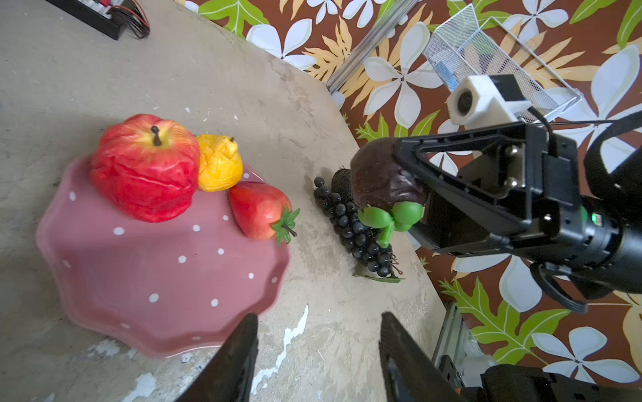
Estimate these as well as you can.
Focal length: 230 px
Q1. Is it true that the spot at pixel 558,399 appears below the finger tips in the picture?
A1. Yes.

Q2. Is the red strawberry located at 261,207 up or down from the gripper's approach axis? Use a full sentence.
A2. For pointing at the red strawberry located at 261,207, the required vertical shift in the gripper's own frame is down.

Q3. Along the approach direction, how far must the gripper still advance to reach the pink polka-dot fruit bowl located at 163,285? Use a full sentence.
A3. The remaining forward travel before the fingers are even with the pink polka-dot fruit bowl located at 163,285 is 69 millimeters.

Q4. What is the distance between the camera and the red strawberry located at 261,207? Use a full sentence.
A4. The distance from the camera to the red strawberry located at 261,207 is 227 millimeters.

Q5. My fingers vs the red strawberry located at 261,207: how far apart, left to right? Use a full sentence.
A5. The side-to-side move that centers the gripper on the red strawberry located at 261,207 is 58 millimeters to the left.

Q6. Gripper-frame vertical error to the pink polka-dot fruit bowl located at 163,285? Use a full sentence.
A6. The gripper's vertical error to the pink polka-dot fruit bowl located at 163,285, expressed in its own frame, is 51 millimeters down.

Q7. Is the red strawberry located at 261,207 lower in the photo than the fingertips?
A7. No.

